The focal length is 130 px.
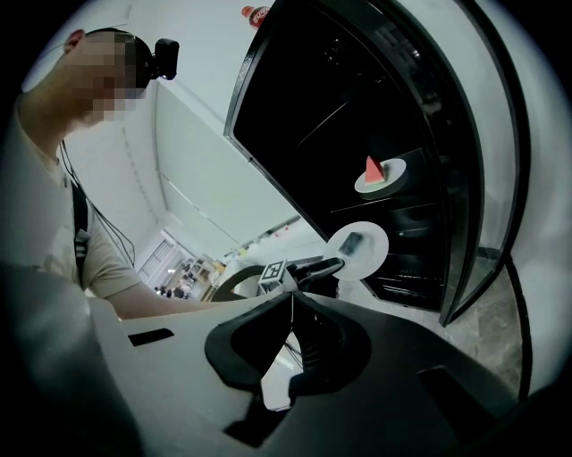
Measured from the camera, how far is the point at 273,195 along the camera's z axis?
3.964 feet

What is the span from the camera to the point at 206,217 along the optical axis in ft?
6.833

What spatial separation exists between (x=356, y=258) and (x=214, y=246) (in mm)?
3371

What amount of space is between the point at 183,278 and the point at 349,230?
561.8 cm

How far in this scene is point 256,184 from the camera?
118.1 cm

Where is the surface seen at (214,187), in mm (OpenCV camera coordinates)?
(-929, -478, 1437)

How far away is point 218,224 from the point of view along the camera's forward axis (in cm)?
207.7

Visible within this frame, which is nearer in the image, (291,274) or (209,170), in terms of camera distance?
(291,274)

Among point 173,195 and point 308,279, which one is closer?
point 308,279

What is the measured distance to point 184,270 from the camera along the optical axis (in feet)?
12.775

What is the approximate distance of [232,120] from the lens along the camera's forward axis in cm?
25.1

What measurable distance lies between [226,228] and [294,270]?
2052 mm

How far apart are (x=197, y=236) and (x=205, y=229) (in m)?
0.823

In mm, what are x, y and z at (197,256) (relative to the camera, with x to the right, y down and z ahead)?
(-3364, 1018, 4193)

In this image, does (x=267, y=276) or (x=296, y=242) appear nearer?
(x=267, y=276)

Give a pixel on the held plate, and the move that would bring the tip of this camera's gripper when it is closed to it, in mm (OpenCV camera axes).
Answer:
[357, 248], offset (153, -7, 177)

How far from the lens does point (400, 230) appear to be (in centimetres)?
55.8

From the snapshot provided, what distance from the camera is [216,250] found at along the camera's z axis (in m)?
3.108
